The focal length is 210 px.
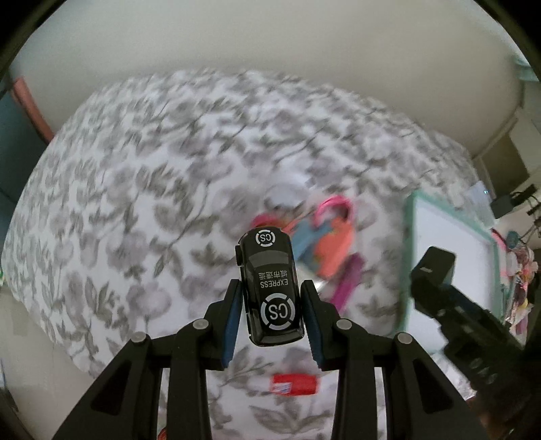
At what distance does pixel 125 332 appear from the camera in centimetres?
19.7

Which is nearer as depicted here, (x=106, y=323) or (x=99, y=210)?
(x=106, y=323)

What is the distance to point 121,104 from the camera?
0.360m

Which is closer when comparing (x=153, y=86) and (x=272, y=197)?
(x=272, y=197)

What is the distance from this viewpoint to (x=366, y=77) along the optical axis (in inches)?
14.62

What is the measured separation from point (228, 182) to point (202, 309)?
170mm

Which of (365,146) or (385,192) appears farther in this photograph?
(365,146)

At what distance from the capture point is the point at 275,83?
38.1 cm

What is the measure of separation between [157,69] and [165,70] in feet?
0.115

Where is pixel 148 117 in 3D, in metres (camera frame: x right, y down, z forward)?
(-0.256, -0.244, 0.334)

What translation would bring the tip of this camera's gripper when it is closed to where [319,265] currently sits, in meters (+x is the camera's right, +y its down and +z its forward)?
(0.050, -0.002, 0.073)

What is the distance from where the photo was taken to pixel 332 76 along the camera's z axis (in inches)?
15.74

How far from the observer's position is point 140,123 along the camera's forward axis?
0.327m

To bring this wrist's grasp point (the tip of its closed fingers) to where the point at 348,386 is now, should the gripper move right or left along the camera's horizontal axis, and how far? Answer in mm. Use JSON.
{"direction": "right", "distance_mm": 23}

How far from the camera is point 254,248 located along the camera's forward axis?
0.114 metres

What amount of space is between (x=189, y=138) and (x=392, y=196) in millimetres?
351

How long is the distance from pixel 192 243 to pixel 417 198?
13.54 inches

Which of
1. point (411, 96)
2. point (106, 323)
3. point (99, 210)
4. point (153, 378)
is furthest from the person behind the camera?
point (411, 96)

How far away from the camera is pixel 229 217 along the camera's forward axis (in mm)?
262

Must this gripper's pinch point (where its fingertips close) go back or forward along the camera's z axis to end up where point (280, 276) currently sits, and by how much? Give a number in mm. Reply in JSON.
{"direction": "back", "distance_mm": 25}

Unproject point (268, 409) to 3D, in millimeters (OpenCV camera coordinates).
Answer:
(-2, 207, 178)

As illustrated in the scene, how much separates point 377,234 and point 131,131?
1.595 feet

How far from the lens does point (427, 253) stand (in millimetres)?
142

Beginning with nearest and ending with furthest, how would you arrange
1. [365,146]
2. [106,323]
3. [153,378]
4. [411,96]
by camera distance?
1. [153,378]
2. [106,323]
3. [365,146]
4. [411,96]

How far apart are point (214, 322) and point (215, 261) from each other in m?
0.167

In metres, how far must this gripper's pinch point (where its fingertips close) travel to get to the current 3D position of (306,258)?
0.090

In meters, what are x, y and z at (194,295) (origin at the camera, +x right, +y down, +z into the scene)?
(-0.087, 0.074, 0.225)
